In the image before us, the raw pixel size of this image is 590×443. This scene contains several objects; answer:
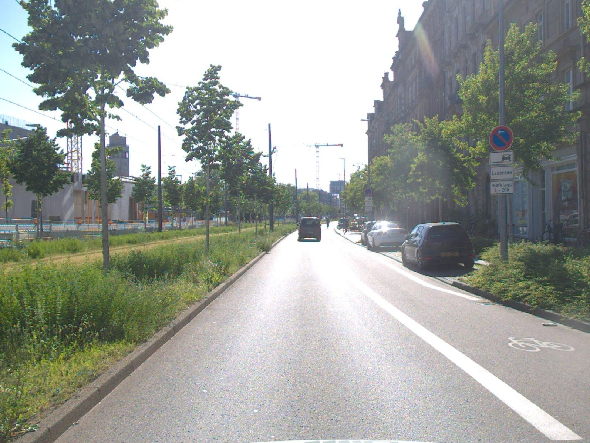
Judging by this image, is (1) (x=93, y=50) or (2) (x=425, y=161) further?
(2) (x=425, y=161)

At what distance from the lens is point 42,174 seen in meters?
29.1

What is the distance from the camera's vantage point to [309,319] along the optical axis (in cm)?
960

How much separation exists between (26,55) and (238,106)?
10.0m

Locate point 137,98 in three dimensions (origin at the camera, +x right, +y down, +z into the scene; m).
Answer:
(-2.45, -1.82, 9.38)

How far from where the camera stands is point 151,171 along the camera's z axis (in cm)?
4943

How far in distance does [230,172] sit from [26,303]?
21.6 meters

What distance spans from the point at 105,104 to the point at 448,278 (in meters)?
10.1

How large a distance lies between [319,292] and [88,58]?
6677mm

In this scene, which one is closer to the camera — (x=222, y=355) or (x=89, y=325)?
(x=222, y=355)

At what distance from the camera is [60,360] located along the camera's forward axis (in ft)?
19.7

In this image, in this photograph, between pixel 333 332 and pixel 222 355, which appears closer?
pixel 222 355

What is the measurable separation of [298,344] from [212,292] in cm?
454

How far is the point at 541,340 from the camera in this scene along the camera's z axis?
7.82 metres

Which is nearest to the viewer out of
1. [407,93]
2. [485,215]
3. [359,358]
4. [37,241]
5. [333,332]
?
[359,358]

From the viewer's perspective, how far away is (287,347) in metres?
7.33

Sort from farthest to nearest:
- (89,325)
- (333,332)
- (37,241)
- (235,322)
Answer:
(37,241) → (235,322) → (333,332) → (89,325)

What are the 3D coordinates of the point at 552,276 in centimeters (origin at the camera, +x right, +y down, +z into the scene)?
(463, 94, 1056)

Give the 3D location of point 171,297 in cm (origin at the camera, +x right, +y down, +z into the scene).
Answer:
(-182, 107, 892)

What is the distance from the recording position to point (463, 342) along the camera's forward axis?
7.75 m

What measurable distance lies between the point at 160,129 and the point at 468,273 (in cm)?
4284

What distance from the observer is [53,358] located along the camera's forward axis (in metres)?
6.34

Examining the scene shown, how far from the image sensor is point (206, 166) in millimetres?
19685
